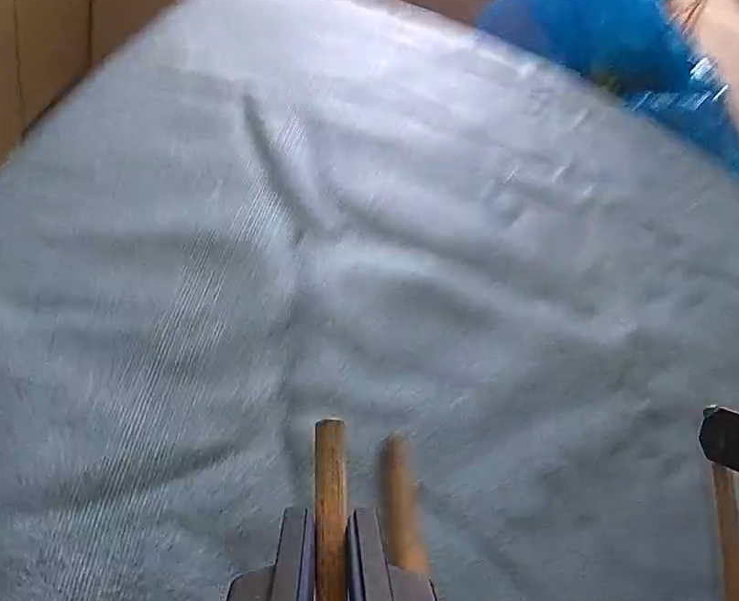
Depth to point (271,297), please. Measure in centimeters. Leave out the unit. 20.8
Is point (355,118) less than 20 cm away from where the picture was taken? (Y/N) N
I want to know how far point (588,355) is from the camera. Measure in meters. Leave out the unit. 0.247
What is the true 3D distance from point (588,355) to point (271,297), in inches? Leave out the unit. 5.7
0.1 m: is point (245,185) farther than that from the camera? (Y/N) Y
